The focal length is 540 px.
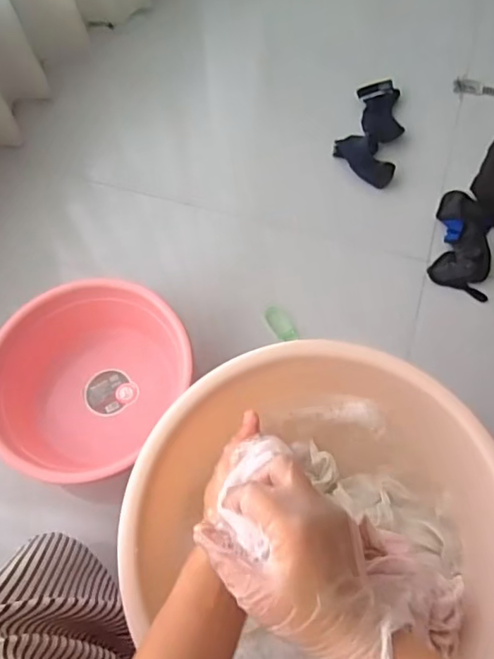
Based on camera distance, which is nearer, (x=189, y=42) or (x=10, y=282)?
(x=10, y=282)

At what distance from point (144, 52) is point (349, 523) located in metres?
1.44

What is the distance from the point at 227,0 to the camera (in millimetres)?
1719

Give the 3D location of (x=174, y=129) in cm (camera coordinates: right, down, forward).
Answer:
(-23.5, -65.0, 173.2)

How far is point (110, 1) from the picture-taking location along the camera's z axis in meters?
1.19

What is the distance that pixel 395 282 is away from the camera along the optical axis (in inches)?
35.35

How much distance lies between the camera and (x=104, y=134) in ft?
4.66

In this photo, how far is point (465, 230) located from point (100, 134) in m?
0.97

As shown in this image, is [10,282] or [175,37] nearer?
[10,282]

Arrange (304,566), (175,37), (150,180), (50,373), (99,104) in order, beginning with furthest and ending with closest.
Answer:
(150,180) > (175,37) > (99,104) > (50,373) > (304,566)

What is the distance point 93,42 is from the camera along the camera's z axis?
1.26 m

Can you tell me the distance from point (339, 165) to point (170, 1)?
2.595 ft

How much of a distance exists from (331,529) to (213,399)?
0.654 ft

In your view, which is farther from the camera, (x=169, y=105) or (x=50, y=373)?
(x=169, y=105)

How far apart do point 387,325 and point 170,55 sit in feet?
3.66

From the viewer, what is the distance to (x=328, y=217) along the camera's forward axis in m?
1.02

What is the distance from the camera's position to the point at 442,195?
99.8 centimetres

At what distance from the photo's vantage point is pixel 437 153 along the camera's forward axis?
3.387 feet

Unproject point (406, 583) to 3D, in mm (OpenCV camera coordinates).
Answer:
(124, 197, 425)

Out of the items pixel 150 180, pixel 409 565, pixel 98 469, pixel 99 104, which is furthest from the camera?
pixel 150 180

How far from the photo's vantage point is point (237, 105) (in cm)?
193.4

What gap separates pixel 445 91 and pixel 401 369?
2.815ft

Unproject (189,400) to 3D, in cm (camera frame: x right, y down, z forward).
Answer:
(-5.3, 6.5, 50.1)
